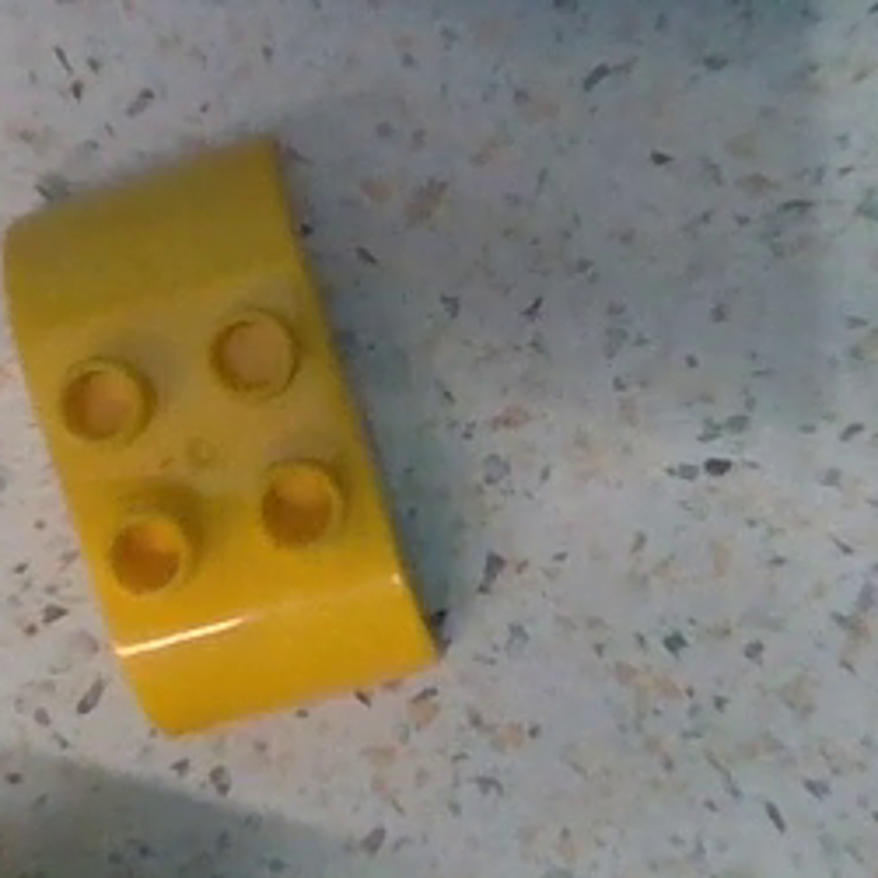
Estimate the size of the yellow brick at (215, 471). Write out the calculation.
Physical span ≈ 5.9 cm
Edges: (126, 186), (289, 703)
Span in the image = sqrt((289 - 126)^2 + (703 - 186)^2) = 542 px
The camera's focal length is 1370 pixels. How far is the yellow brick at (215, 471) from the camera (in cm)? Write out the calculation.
Depth = focal length * physical span / span in the image = 1370 * 5.9 / 542 = 14.9 cm
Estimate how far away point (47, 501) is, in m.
0.163
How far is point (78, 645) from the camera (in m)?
0.162
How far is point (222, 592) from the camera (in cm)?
14.1
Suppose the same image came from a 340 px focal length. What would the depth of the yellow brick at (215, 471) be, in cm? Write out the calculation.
Depth = focal length * physical span / span in the image = 340 * 5.9 / 542 = 3.7 cm
